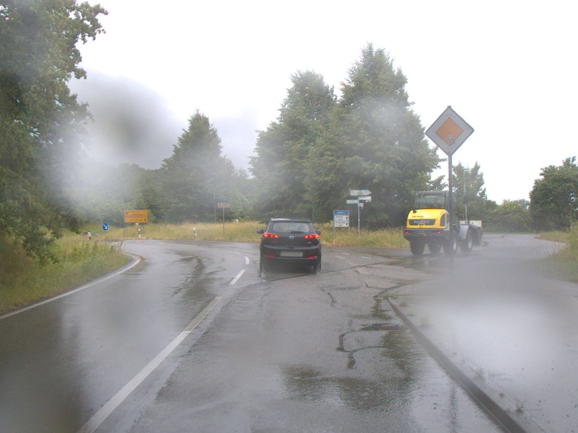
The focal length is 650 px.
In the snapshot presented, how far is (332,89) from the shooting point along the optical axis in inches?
2025

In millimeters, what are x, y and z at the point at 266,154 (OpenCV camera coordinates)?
(-1794, -4624, 50962)

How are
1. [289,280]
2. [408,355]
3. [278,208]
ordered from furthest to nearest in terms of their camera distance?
1. [278,208]
2. [289,280]
3. [408,355]

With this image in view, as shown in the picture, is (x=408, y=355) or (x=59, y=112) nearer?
(x=408, y=355)

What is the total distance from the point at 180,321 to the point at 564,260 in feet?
39.7

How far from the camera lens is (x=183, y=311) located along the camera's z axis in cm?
1088

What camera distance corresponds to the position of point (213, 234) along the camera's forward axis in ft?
160

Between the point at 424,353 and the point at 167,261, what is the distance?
52.6 ft

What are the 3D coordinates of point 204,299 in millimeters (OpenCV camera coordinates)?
(-1600, 1500, 12307)

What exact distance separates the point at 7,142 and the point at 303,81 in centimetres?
4211

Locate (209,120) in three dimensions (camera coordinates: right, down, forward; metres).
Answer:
(-8.41, -9.75, 69.31)

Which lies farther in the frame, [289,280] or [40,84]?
[289,280]

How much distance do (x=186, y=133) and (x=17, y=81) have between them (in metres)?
59.6

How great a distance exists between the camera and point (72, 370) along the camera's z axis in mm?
6840

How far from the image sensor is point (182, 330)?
9.08 metres

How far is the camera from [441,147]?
11.1 metres

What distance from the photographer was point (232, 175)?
68.3 metres

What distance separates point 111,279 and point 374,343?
982 centimetres

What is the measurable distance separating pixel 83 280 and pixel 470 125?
9829 millimetres

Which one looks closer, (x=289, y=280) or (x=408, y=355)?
(x=408, y=355)

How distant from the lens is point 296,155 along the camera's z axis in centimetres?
4853

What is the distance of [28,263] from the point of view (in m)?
18.3

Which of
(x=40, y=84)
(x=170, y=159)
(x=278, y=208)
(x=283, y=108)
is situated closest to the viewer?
(x=40, y=84)
